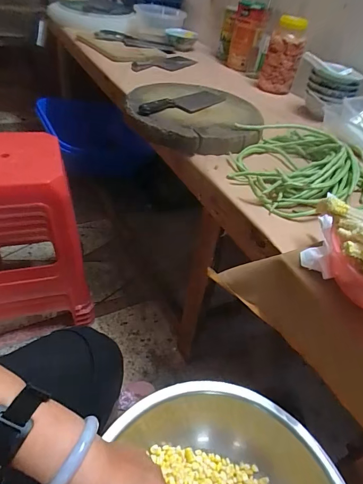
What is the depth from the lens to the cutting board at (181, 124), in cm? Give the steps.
Edge pixels: (125, 109), (261, 132)
True size across the view ≈ 36.0 cm
Size in pixels = √((261 - 125)² + (132 - 109)²) = 138 px
Focal length ≈ 330 px
Depth = focal length · true size / size in pixels = 330 · 36.0 / 138 = 86.1 cm
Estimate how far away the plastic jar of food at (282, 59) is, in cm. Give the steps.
Edge pixels: (295, 16), (272, 93)
True size across the view ≈ 27.8 cm
Size in pixels = √((295 - 272)² + (93 - 16)²) = 80 px
Depth = focal length · true size / size in pixels = 330 · 27.8 / 80 = 114.7 cm
